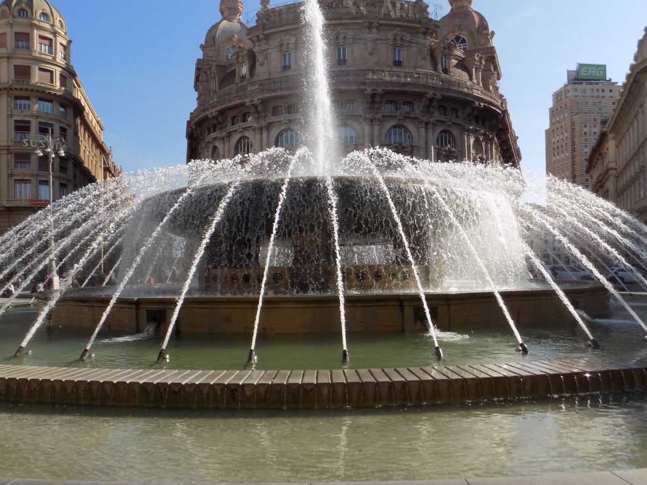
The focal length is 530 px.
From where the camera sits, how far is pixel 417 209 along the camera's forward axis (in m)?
11.0

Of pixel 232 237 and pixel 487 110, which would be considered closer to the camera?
pixel 232 237

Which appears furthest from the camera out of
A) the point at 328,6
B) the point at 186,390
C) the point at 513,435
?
the point at 328,6

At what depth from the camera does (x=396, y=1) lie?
4746 centimetres

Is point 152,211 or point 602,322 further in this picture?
point 152,211

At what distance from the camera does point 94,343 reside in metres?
7.43

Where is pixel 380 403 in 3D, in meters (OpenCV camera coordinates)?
(0.46, 1.30, 4.22)

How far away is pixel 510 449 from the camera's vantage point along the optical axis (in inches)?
130

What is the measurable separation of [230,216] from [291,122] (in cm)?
3513

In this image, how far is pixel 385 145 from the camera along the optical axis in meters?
44.7

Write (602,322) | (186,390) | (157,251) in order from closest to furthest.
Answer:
1. (186,390)
2. (602,322)
3. (157,251)

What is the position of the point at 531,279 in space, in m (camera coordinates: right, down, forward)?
(6.70, 1.19, 17.12)

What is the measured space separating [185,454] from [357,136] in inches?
1699

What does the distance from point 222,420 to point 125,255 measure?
44.0 ft

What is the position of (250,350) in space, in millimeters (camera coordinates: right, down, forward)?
(-812, 1208, 5856)

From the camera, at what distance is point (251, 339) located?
7.64 meters

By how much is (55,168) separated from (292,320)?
49.5m

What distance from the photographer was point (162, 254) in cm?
1944

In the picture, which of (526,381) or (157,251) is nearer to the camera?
(526,381)

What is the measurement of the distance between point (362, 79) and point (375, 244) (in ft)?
109

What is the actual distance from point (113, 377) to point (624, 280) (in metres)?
31.5

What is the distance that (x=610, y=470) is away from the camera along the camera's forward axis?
2826mm

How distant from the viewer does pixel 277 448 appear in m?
3.38
